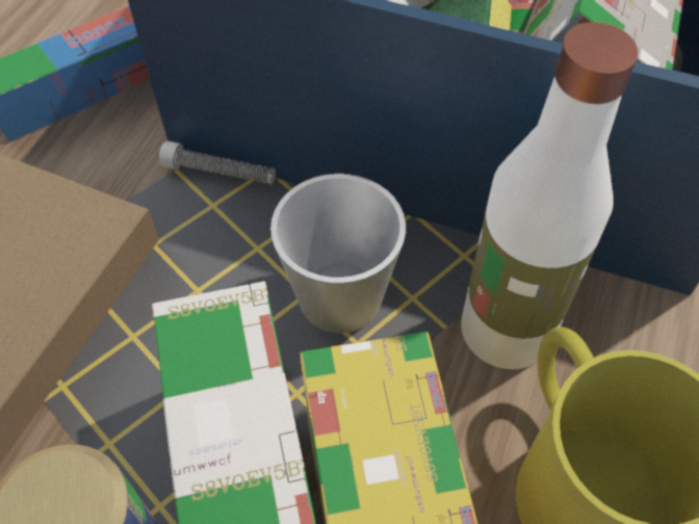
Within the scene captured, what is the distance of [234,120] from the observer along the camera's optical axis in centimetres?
53.8

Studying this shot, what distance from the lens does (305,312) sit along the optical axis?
0.500 metres

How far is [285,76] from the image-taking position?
48.7 cm

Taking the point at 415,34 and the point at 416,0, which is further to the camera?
the point at 416,0

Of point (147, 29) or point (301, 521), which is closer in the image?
point (301, 521)

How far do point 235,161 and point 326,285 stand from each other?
0.167m

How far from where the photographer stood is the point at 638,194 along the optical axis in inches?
18.22

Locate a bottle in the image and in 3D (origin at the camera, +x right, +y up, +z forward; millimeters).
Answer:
(548, 203), at (92, 27, 365)

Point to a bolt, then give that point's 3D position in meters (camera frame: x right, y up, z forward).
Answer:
(212, 163), at (-0.095, 0.069, 0.565)

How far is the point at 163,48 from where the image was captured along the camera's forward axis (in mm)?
505

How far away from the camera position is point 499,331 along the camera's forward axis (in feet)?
1.501

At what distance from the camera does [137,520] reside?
33.2cm

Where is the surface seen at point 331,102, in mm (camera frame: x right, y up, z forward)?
(-11, 98, 492)

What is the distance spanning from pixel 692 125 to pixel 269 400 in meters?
0.258

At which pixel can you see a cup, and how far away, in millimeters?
(338, 245), 518 millimeters

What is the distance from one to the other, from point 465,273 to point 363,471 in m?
0.205

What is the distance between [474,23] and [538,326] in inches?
6.69

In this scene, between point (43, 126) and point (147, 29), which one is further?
point (43, 126)

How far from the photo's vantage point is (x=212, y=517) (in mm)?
350

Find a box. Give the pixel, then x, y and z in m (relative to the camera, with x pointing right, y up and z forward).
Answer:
[61,74], at (-0.204, 0.133, 0.579)

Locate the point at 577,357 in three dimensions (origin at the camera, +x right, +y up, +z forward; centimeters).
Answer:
(11.6, -4.8, 39.9)
